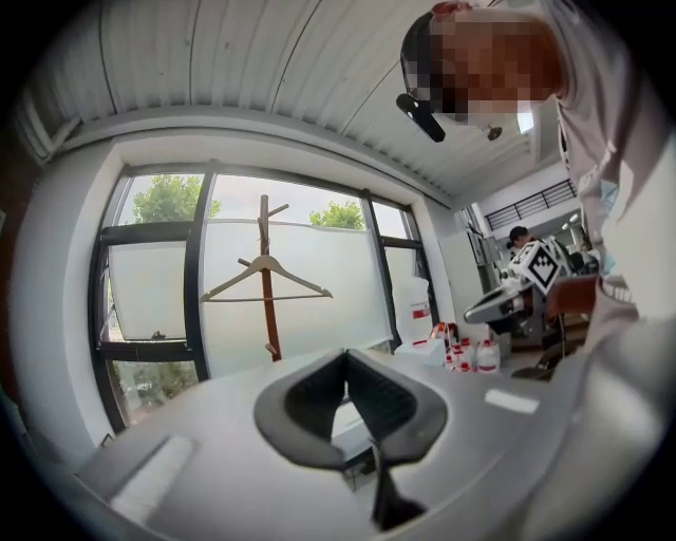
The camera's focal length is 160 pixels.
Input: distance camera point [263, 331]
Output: 1.07 m.
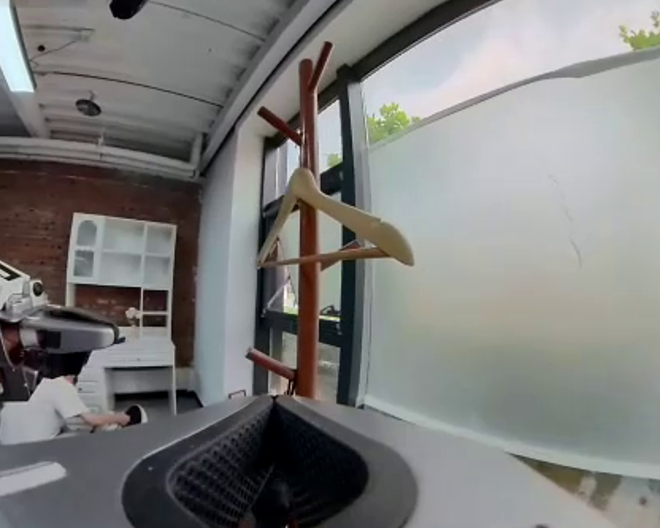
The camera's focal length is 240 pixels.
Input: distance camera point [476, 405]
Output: 0.75 m.
